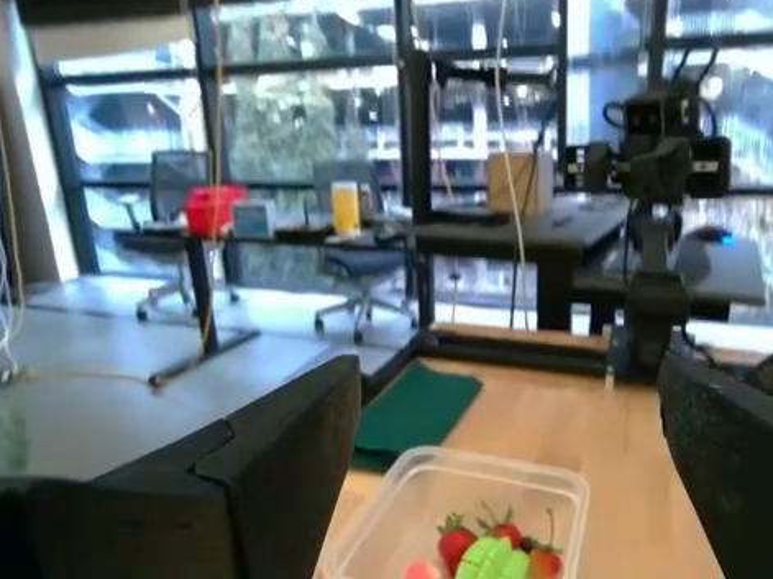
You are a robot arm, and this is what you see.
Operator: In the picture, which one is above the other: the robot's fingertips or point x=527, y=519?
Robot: the robot's fingertips
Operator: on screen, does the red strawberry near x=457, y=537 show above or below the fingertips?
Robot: below
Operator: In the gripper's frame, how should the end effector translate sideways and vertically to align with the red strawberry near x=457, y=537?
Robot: 0.017 m left; 0.290 m down
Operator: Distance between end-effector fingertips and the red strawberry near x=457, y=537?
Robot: 0.382 m
